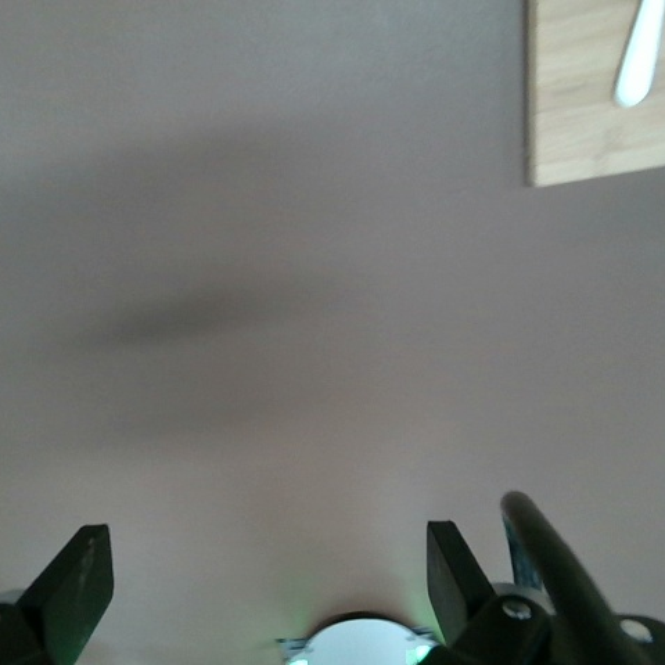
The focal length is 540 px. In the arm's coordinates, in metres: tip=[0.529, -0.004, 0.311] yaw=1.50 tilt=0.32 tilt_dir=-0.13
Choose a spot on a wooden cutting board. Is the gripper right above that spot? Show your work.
Wooden cutting board: at (585, 137)
Spot straight below the gripper: (292, 247)
Offset right in the picture ≈ 0.221 m
Offset up in the picture ≈ 0.086 m
Picture right, in the arm's axes = (cos(yaw), sin(yaw)) = (cos(1.50), sin(1.50)) = (0.071, 0.997)
Picture up, in the arm's axes = (-sin(yaw), cos(yaw)) = (-0.997, 0.071)
Move = offset right × picture right + offset up × picture up = 0.221 × (0.071, 0.997) + 0.086 × (-0.997, 0.071) = (-0.070, 0.226) m
Goal = tip + move = (0.529, -0.004) + (-0.070, 0.226) = (0.459, 0.222) m
Distance to move = √((-0.070)² + 0.226²) = 0.237 m
Lined up (within 0.02 m)? 0.237 ≥ 0.02, so no
